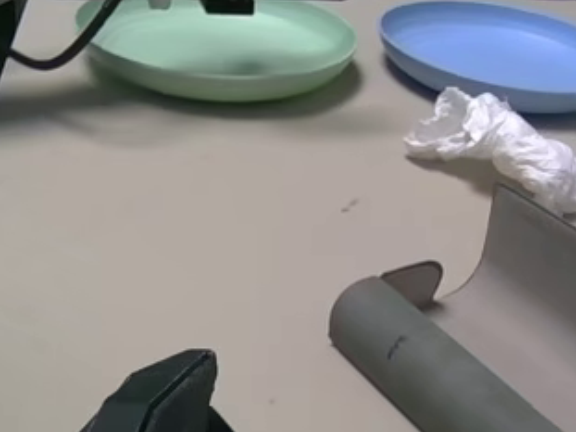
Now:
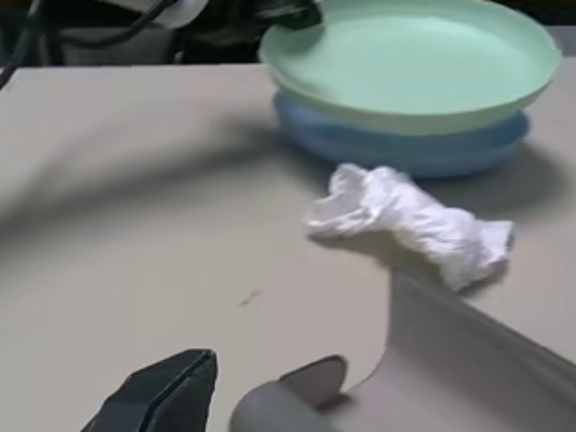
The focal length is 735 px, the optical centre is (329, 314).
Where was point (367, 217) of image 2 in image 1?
[468, 141]
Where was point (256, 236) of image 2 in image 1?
[356, 150]
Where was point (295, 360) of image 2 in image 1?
[394, 261]
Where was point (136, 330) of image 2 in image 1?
[243, 223]
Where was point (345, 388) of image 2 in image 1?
[439, 294]
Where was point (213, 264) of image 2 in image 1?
[316, 171]
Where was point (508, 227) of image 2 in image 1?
out of view
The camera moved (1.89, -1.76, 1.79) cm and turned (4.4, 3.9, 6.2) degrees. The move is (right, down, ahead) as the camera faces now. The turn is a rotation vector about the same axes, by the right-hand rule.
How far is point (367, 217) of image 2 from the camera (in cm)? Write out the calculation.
Match in image 1: (468, 141)
Lens distortion: small
With the camera's turn undone = (468, 141) rotated by (-4.4, -3.9, -6.2) degrees = (399, 190)
Disparity in x = 399 - 367 = 32 px
Pixels from centre = 399 - 329 = 70 px
Depth = (focal length * move right - pixels from centre * move ahead) / disparity = (735 * 1.89 - 70 * 1.79) / 32 = (1389.15 - 125.3) / 32 = 1263.85 / 32 = 39.5 cm
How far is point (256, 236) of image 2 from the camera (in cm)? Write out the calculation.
Match in image 1: (356, 150)
Lens distortion: small
With the camera's turn undone = (356, 150) rotated by (-4.4, -3.9, -6.2) degrees = (291, 209)
Disparity in x = 291 - 256 = 35 px
Pixels from centre = 291 - 329 = -38 px
Depth = (focal length * move right - pixels from centre * move ahead) / disparity = (735 * 1.89 - (-38) * 1.79) / 35 = (1389.15 - (-68.02)) / 35 = 1457.17 / 35 = 41.6 cm
